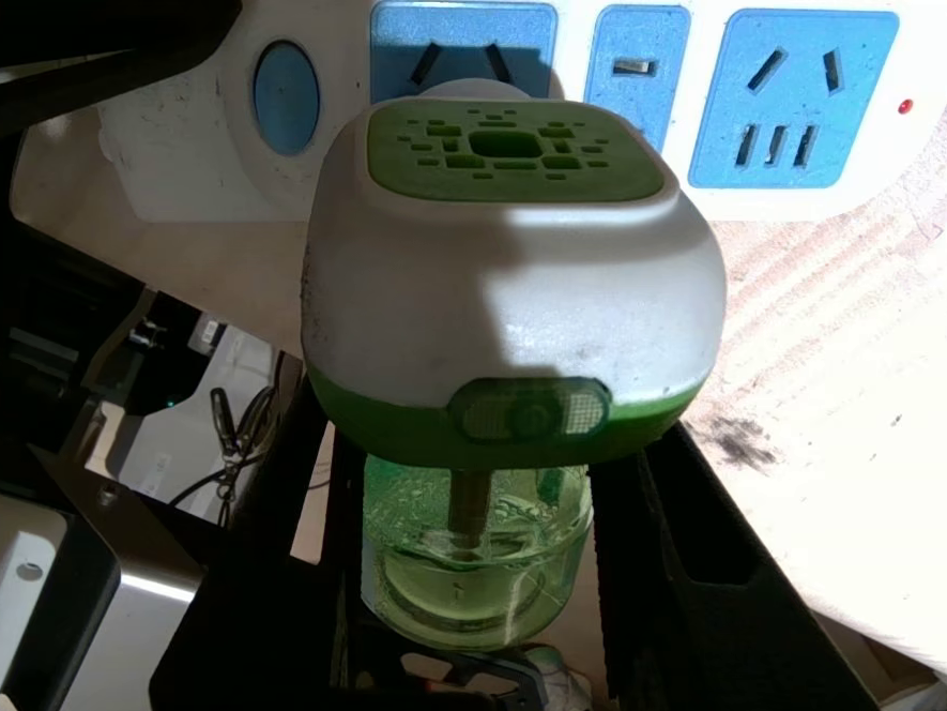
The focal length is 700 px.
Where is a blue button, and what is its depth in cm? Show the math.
Position in the image: (286, 97)
Edge pixels: (251, 98), (320, 98)
Span in pixels = 320 - 251 = 69 px
Physical span ≈ 1.6 cm
Depth = focal length · physical span / span in pixels = 700 · 1.6 / 69 = 16.2 cm
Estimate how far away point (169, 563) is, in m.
0.357
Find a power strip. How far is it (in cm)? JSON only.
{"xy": [799, 203], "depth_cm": 18.8}
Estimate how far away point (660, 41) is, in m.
0.161
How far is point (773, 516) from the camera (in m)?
0.259
